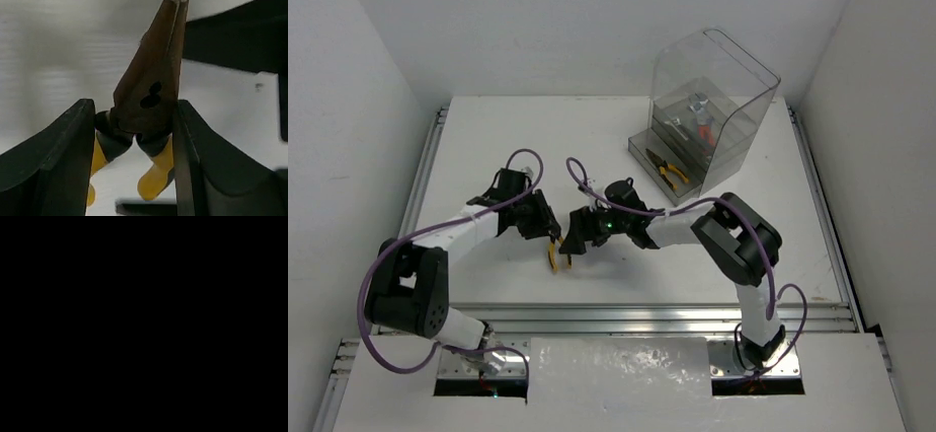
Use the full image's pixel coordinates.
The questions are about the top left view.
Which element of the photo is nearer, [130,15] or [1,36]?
[1,36]

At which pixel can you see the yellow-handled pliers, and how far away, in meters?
(150, 83), 0.120 meters

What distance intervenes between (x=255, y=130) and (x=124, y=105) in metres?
0.233

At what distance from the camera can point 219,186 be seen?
0.222ft

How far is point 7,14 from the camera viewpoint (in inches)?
6.79

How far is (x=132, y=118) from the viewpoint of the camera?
13.5cm

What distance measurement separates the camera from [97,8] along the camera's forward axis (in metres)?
0.196

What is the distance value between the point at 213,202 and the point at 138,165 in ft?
0.698

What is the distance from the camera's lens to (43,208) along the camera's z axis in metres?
0.079

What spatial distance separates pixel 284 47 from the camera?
6.83 inches

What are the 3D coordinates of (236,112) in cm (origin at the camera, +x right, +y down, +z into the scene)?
(7.4, 0.3, 30.8)

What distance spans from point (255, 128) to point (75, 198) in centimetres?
25.0

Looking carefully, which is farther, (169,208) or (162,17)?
(169,208)

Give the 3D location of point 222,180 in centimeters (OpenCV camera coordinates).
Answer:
(1.5, 1.3, 7.4)

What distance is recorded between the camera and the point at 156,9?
8.50 inches

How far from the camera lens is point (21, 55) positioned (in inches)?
7.33

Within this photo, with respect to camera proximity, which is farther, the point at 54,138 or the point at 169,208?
the point at 169,208

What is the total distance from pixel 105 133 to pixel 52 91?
0.241ft
